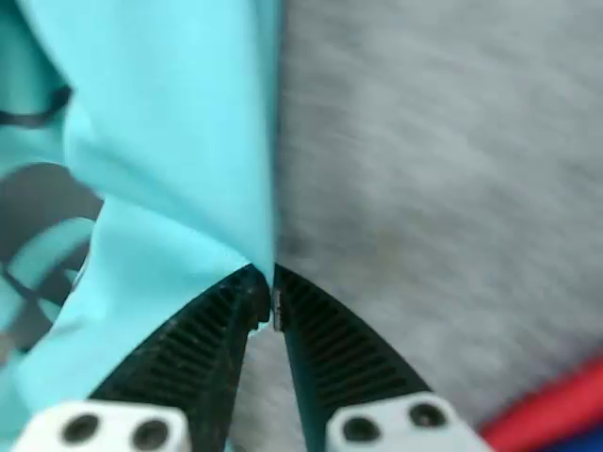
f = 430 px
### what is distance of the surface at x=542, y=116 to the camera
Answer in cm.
12.1 centimeters

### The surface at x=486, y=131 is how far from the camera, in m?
0.124 meters

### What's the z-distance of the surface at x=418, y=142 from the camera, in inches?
5.0 inches

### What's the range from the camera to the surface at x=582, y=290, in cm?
15.0 centimeters

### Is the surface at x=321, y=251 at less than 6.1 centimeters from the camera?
no

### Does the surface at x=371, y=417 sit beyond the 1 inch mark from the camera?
yes

